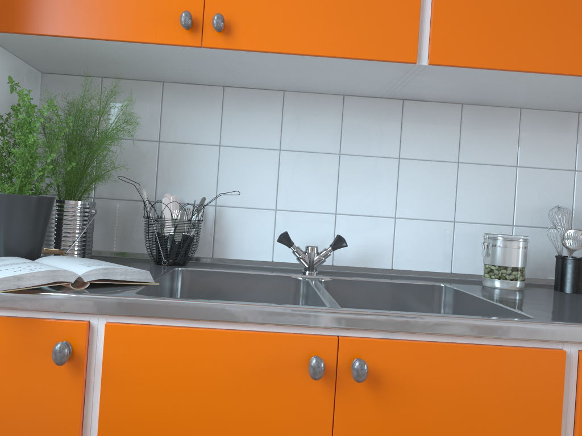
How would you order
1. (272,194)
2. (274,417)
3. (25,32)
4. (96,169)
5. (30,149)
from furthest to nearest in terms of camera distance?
1. (272,194)
2. (96,169)
3. (25,32)
4. (30,149)
5. (274,417)

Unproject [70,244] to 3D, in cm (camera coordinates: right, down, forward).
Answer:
(-54, 9, 134)

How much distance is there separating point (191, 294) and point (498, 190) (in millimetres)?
997

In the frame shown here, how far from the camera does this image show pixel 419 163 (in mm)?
1575

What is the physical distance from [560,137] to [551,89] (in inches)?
11.4

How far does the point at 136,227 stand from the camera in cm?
155

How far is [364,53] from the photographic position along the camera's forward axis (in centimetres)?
121

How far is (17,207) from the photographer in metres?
1.07

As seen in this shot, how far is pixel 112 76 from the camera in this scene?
1.53 metres

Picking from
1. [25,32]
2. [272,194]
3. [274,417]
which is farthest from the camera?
[272,194]

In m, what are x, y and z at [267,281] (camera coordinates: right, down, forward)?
(-0.02, 0.19, 1.39)

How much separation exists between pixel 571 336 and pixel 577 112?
971 millimetres

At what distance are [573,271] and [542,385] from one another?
1.98 ft

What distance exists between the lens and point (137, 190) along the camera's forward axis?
142cm

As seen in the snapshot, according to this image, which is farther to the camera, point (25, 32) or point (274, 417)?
point (25, 32)

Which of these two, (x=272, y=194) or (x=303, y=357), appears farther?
(x=272, y=194)

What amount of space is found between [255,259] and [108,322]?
70 cm

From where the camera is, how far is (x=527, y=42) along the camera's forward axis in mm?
1221

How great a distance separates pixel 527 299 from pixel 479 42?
0.63 meters

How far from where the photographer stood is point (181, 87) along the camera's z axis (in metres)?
1.55

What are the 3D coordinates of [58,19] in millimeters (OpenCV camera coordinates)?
(-513, -456, 1187)

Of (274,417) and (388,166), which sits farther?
(388,166)

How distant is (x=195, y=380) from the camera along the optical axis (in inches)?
34.8
